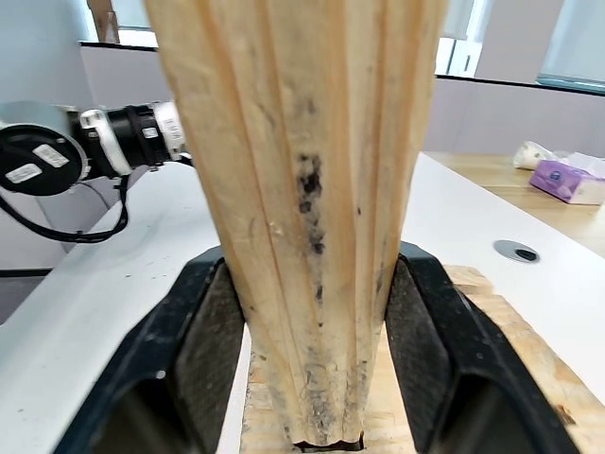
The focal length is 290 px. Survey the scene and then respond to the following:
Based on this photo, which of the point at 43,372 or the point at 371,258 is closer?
the point at 371,258

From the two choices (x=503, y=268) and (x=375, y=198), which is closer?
(x=375, y=198)

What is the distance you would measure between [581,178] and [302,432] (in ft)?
2.50

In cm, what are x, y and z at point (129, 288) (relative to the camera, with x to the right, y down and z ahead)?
(-17.9, 5.1, 28.7)

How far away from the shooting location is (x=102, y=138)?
279 mm

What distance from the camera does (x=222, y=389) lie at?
6.9 cm

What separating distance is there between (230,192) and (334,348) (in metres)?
0.05

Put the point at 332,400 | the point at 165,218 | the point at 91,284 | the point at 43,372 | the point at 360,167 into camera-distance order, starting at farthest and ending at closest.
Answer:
the point at 165,218, the point at 91,284, the point at 43,372, the point at 332,400, the point at 360,167

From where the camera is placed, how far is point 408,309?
0.07 metres

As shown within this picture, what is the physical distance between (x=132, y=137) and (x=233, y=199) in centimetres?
29.5

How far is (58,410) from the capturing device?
0.19 metres

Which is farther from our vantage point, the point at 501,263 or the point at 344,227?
the point at 501,263

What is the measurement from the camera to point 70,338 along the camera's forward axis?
9.21 inches

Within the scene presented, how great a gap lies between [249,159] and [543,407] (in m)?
0.07

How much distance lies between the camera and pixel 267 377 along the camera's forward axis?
0.10 meters

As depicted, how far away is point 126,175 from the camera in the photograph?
12.38 inches

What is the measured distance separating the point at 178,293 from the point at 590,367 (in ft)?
1.12

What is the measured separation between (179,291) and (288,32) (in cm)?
5.5

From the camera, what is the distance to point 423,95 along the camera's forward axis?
0.186ft

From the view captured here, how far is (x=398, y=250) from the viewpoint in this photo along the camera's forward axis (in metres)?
0.07

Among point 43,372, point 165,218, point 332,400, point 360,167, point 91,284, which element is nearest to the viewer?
point 360,167

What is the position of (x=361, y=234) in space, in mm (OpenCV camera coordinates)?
(12, -1, 65)

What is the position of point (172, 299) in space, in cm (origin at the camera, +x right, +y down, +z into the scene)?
(-2.9, 1.4, 6.2)
